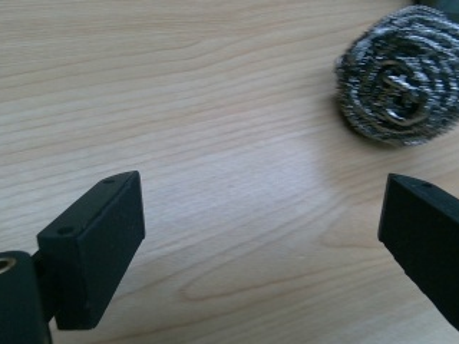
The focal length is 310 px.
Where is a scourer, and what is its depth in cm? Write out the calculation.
Position in the image: (406, 73)
Edges: (379, 21), (433, 136)
Size in the image = sqrt((433 - 379)^2 + (136 - 21)^2) = 127 px
Physical size: about 5.7 cm
Depth = focal length * physical size / size in the image = 310 * 5.7 / 127 = 13.9 cm
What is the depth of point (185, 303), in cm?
11.3
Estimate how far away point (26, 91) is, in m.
0.149
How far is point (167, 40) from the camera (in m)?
0.179
